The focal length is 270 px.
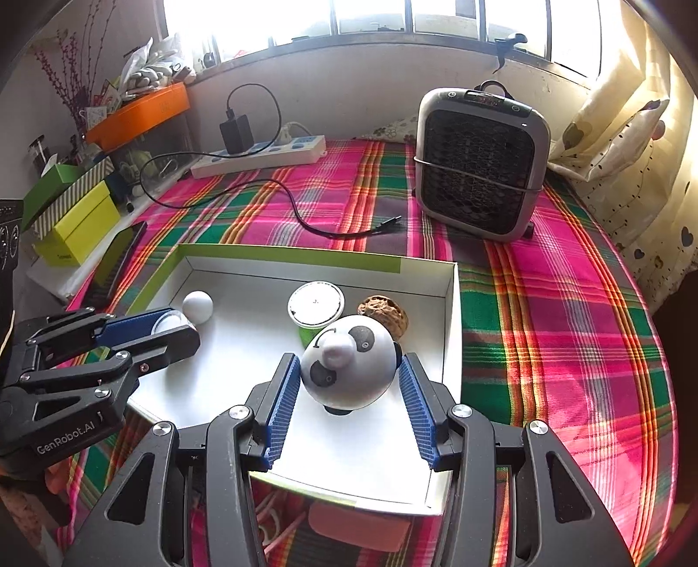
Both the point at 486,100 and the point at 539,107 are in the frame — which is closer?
the point at 486,100

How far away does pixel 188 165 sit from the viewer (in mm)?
498

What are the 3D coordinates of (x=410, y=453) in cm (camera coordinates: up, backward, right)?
(-8.7, -12.4, 3.4)

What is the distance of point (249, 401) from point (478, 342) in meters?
0.15

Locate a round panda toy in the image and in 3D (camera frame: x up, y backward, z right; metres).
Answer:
[351,364], at (-0.029, -0.106, 0.002)

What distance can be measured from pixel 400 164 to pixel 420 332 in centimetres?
28.3

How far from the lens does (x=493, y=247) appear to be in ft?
0.73

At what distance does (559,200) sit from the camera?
283 millimetres

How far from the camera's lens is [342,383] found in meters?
0.10

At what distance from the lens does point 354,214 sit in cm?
27.2

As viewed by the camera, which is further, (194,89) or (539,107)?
(194,89)

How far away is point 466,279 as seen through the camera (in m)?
0.20

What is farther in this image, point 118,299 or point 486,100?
point 118,299

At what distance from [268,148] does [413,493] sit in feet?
1.57

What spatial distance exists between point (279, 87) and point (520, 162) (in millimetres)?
495

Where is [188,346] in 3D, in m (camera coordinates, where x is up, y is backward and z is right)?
(-0.030, -0.127, -0.087)

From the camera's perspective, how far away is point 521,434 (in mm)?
63

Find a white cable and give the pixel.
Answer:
[273, 514]

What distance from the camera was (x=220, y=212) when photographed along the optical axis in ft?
1.02
